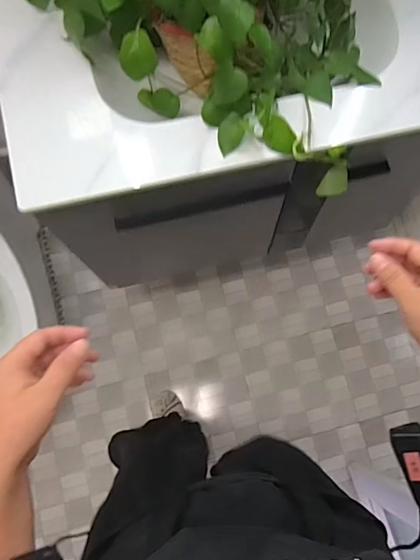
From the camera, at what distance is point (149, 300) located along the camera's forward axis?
1.390 metres

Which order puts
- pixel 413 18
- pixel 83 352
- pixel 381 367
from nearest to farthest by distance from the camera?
pixel 83 352, pixel 413 18, pixel 381 367

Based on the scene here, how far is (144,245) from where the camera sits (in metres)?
1.337

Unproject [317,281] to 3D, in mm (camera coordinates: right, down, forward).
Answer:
(347, 12, 1383)

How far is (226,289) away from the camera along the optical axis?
140.7 cm

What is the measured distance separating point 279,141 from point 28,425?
1.464ft

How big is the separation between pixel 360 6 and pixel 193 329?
937mm

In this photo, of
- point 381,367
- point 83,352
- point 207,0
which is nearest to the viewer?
point 83,352

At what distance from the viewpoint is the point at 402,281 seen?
36.2 centimetres

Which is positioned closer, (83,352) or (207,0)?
(83,352)

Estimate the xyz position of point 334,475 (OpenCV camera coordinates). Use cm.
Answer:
(37.9, 59.8, 125.4)

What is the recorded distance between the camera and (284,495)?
428mm

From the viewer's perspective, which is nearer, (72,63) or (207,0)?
(207,0)

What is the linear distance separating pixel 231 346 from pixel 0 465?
1083 millimetres

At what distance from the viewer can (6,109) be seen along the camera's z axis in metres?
0.634

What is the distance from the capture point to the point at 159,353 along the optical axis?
4.470 feet

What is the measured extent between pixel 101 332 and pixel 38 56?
873 millimetres

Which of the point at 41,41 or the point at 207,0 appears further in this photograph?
the point at 41,41

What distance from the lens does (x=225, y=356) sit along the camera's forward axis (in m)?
1.363

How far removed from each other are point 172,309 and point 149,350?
0.487 feet

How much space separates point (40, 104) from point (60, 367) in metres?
0.462

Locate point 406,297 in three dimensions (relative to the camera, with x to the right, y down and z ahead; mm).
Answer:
(165, 16, 356)

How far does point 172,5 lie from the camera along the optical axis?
22.02 inches
